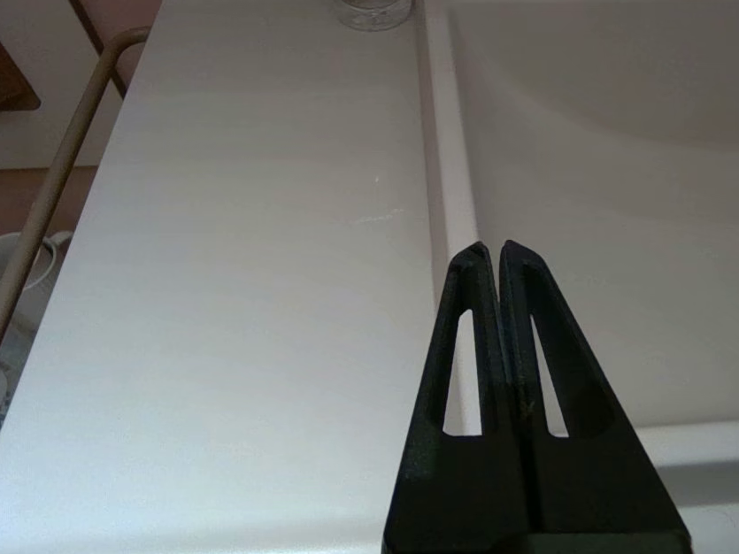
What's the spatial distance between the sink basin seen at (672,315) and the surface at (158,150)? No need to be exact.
Approximately 42 centimetres
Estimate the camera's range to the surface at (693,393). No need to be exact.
Approximately 34 centimetres
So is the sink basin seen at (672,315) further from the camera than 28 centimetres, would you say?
Yep
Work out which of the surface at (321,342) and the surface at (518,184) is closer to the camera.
The surface at (321,342)
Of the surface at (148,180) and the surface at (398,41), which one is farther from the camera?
The surface at (398,41)
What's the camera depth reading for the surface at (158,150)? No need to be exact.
Approximately 50 centimetres
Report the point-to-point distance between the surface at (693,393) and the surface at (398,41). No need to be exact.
Approximately 41 centimetres
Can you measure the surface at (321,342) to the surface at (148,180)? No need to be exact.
Approximately 22 centimetres
